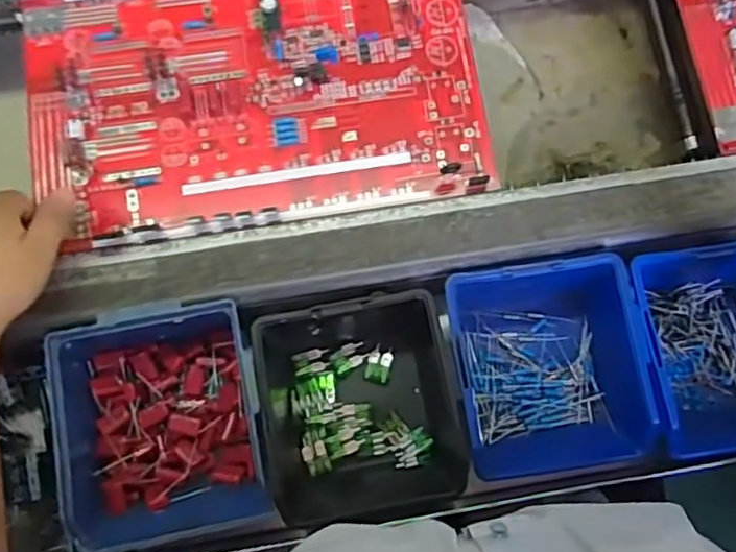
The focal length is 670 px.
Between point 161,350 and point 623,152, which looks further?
point 623,152

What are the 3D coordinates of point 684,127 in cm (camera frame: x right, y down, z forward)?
(27.0, -12.7, 56.2)

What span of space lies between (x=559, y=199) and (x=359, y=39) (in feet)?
0.620

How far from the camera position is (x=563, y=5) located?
629 millimetres

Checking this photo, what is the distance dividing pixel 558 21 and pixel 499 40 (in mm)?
63

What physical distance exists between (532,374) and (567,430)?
4.5 cm

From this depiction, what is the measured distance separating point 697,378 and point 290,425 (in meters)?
0.292

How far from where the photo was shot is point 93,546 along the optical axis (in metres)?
0.423

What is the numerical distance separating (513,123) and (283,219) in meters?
0.249

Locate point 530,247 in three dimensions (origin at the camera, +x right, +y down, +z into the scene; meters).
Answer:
(0.109, -0.019, 0.444)

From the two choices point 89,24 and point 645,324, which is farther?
point 89,24

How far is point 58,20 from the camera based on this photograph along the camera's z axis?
19.90 inches

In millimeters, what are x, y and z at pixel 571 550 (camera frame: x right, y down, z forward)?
(99, 134, 321)

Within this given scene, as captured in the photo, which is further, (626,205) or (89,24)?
(89,24)

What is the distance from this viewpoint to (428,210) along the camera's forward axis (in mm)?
454

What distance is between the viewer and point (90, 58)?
498 mm

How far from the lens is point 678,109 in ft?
1.872

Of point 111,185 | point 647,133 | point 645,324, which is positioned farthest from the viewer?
point 647,133

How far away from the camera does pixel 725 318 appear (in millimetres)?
484

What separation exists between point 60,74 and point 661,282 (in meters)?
0.451

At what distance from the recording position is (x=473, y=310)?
1.613 ft

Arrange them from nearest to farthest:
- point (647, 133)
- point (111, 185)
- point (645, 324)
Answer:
1. point (645, 324)
2. point (111, 185)
3. point (647, 133)

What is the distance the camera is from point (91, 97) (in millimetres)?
491
